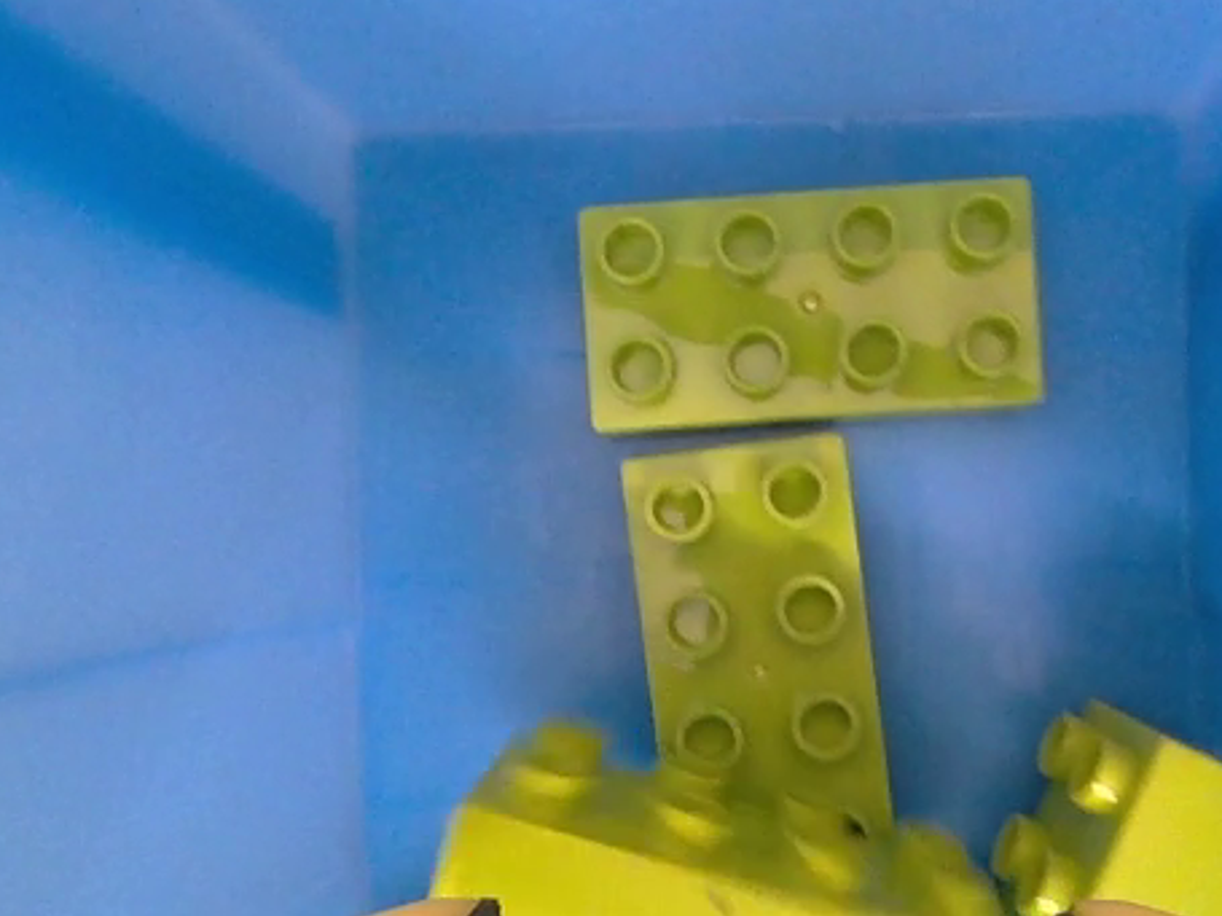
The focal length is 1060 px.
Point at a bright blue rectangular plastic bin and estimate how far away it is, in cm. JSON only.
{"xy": [269, 522], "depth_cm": 13.5}
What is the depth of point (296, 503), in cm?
14.1
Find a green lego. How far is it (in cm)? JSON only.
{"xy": [831, 302], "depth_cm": 14.5}
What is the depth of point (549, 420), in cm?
15.7
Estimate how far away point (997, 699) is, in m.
0.16
